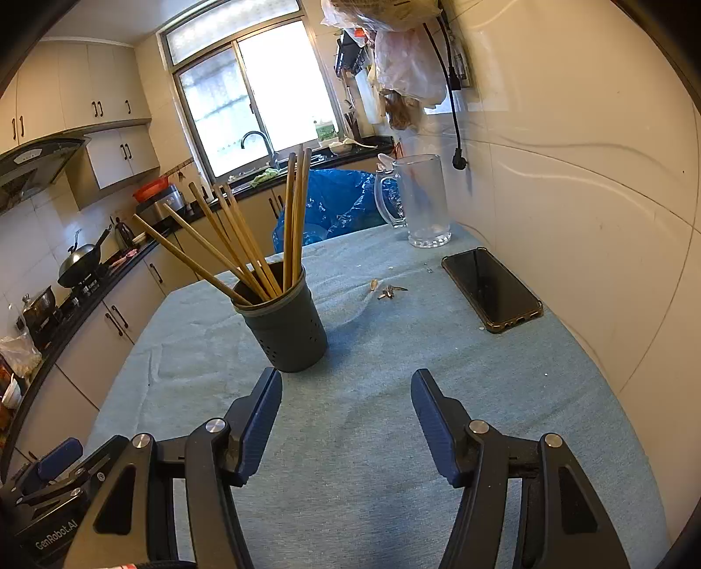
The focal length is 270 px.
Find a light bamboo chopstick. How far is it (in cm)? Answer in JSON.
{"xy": [293, 156], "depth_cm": 24.9}
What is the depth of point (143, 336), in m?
0.46
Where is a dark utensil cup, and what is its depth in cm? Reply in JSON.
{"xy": [285, 324], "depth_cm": 25.6}
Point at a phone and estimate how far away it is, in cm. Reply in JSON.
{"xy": [502, 301], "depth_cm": 28.2}
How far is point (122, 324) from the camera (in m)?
0.92
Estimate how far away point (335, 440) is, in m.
0.21
